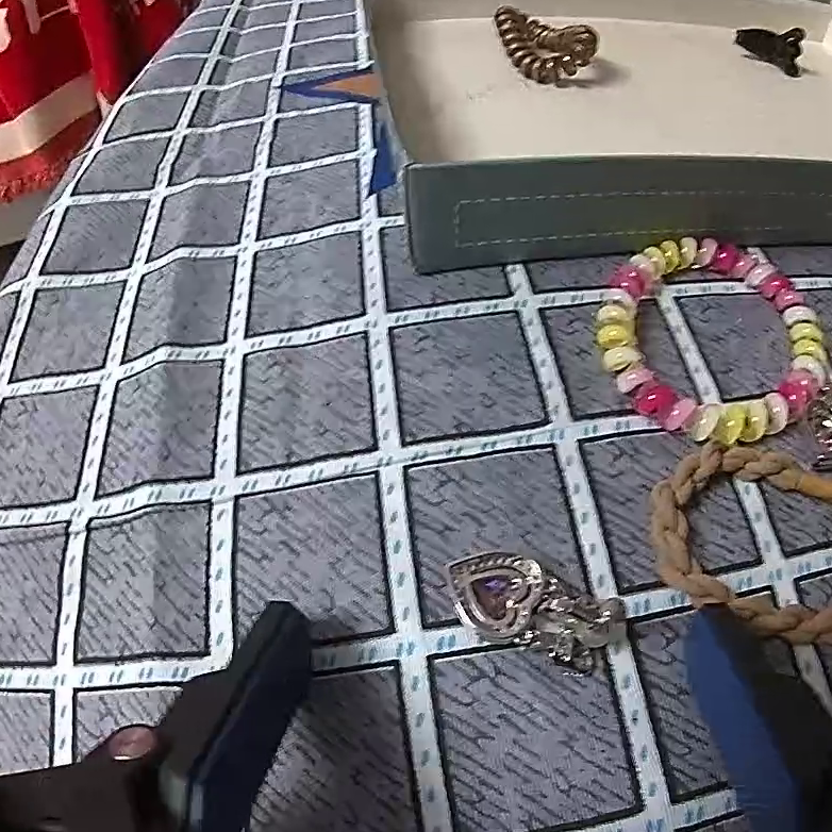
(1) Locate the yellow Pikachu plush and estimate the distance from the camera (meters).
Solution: not visible
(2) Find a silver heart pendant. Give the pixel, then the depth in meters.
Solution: [527, 608], 0.12 m
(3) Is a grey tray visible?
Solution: yes
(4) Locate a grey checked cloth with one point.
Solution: [233, 373]
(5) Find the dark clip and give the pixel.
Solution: [771, 49]
